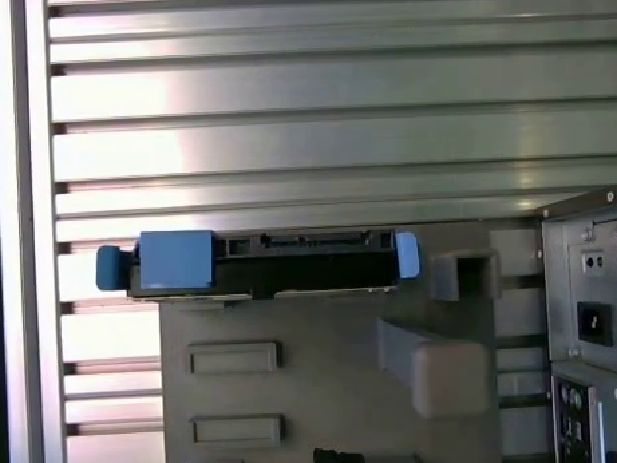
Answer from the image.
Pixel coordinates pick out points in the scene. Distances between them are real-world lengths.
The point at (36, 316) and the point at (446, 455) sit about 28.5 centimetres from each other.
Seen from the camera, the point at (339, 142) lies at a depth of 35.7 centimetres.
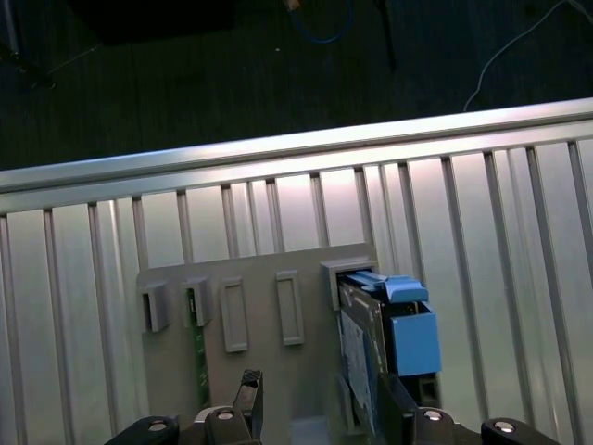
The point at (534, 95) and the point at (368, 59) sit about 57.6 centimetres from each other.
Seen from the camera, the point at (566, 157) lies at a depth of 33.0 centimetres.
